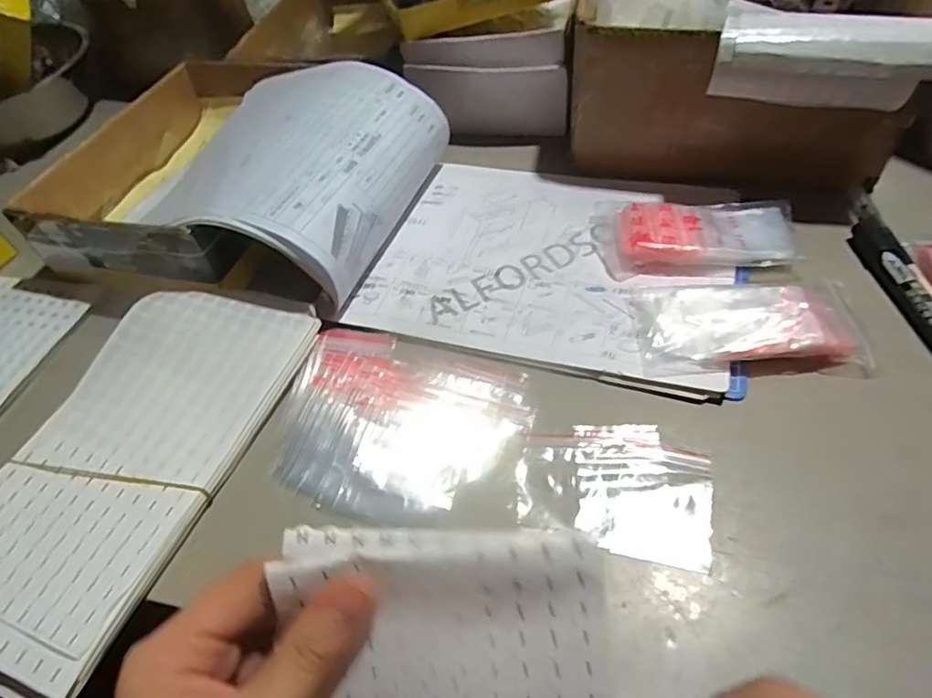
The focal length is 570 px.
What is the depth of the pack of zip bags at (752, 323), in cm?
36.7
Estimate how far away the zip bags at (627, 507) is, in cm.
31.7
